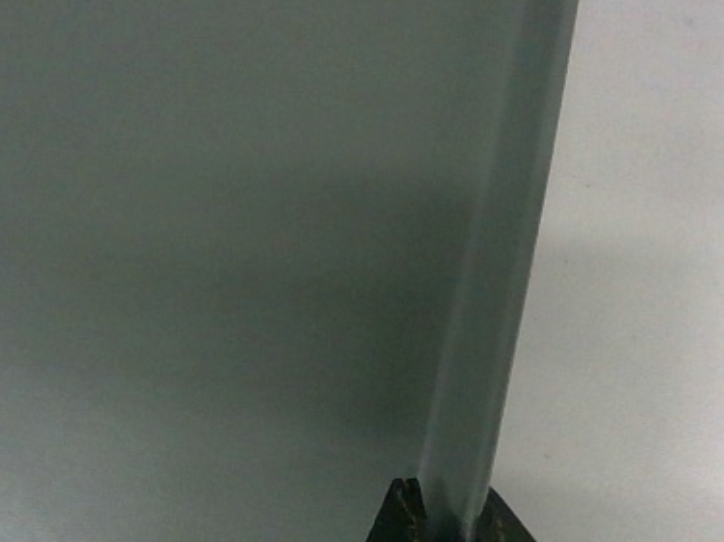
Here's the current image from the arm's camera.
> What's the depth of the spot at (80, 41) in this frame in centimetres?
13.2 cm
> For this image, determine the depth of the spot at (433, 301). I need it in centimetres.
12.4 cm
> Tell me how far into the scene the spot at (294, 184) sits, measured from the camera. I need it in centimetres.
12.7 cm
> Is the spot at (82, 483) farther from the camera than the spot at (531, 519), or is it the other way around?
the spot at (531, 519)
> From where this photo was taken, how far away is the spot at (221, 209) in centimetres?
12.7 cm
